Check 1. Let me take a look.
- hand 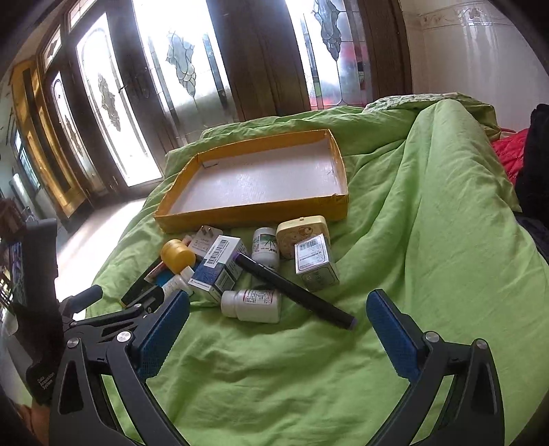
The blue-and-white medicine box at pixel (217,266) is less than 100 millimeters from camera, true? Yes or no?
no
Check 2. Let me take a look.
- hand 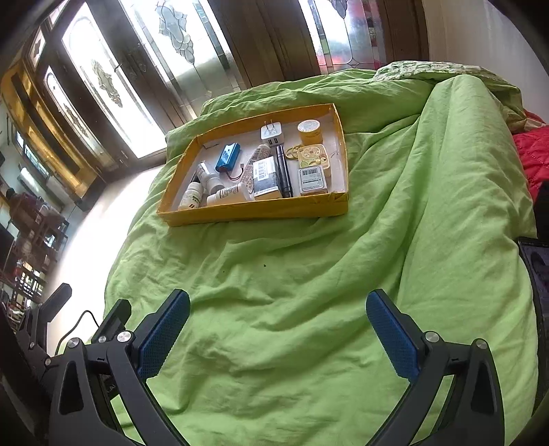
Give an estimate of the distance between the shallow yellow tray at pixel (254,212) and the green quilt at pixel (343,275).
approx. 139 millimeters
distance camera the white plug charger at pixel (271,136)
approx. 355 millimeters
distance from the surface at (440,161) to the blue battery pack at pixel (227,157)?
approx. 342 millimeters
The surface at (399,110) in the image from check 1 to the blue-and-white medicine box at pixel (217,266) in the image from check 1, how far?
approx. 478 millimeters
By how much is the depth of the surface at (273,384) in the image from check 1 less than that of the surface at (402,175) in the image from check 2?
85 millimeters
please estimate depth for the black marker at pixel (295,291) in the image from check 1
approx. 199 millimeters
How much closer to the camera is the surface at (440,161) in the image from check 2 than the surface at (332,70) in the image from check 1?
634 millimeters
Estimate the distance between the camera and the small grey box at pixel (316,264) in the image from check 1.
approx. 194 millimeters
